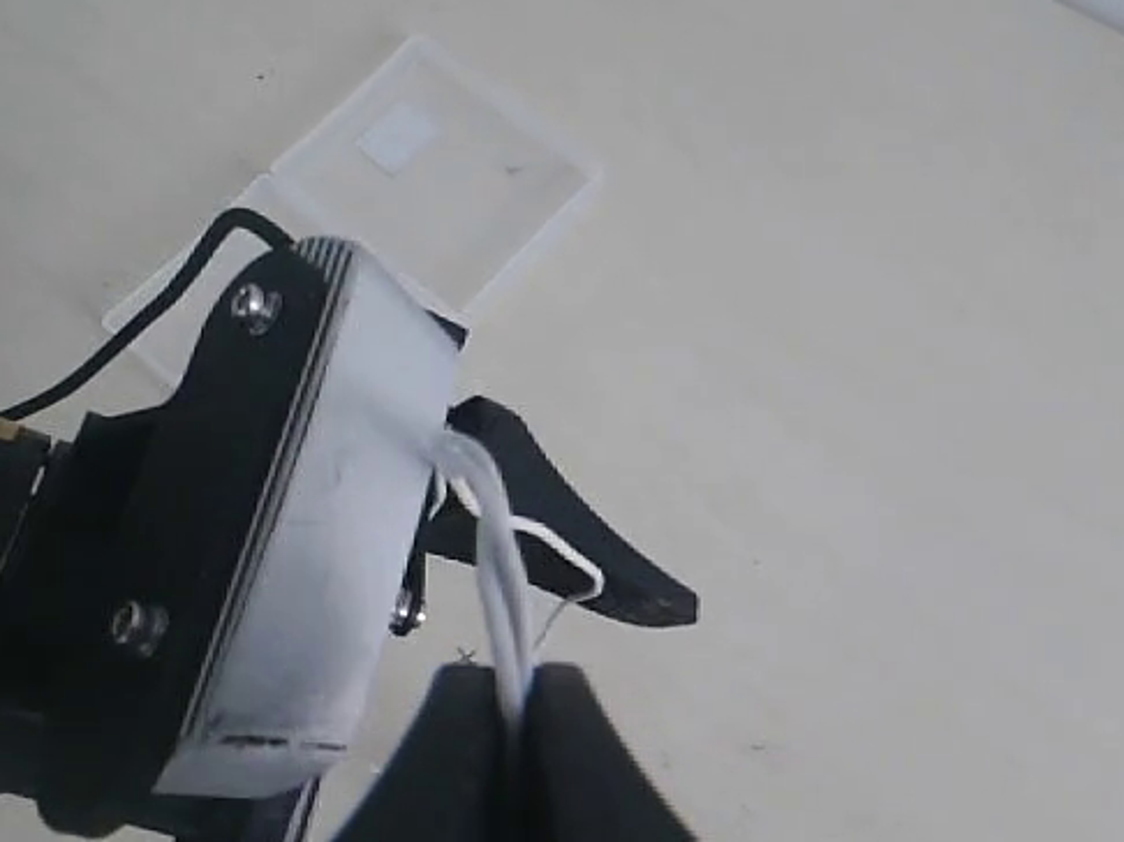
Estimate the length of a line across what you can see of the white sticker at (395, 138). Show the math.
True size ~ 3.3 cm
Edge pixels: (374, 160), (423, 111)
Size in pixels = sqrt((423 - 374)**2 + (160 - 111)**2) = 69 px
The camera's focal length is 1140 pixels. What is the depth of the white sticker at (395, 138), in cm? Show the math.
Distance from the camera = focal length * true size / size in pixels = 1140 * 3.3 / 69 = 54.5 cm
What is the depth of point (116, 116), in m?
0.546
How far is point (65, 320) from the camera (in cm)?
50.6
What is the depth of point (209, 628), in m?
0.146
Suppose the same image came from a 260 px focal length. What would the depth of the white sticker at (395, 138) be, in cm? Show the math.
Distance from the camera = focal length * true size / size in pixels = 260 * 3.3 / 69 = 12.4 cm
